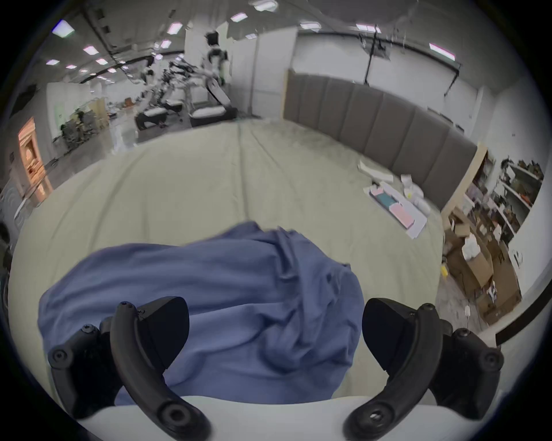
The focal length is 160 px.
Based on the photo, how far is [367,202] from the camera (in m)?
0.414

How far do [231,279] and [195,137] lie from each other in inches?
26.56

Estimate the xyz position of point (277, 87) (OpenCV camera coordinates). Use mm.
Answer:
(18, -2230, 2134)

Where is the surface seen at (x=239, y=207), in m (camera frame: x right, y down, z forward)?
(-0.075, -0.029, 0.325)

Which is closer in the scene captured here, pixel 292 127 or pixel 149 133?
pixel 292 127

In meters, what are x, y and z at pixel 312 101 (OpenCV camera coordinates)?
(0.212, -0.708, 0.784)

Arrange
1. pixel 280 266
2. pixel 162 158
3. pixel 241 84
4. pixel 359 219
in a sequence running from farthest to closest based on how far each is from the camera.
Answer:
pixel 241 84, pixel 162 158, pixel 359 219, pixel 280 266

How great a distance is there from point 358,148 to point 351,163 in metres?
0.225

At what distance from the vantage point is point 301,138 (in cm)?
71.4

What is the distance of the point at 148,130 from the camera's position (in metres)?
2.252

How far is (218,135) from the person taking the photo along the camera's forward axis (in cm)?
63.6

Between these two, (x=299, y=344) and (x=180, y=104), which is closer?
(x=299, y=344)

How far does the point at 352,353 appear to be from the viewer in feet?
0.503

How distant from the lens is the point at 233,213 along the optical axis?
1.020ft

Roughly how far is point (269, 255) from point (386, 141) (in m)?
0.755

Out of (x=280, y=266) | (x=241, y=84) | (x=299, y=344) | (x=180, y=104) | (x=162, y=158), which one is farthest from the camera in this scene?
(x=180, y=104)

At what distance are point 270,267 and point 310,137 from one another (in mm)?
727

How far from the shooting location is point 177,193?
0.333m

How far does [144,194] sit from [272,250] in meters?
0.351

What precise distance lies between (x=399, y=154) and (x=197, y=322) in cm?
87.7

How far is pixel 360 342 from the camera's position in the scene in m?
0.170

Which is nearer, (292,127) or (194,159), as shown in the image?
(194,159)

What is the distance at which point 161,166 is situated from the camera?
1.358ft
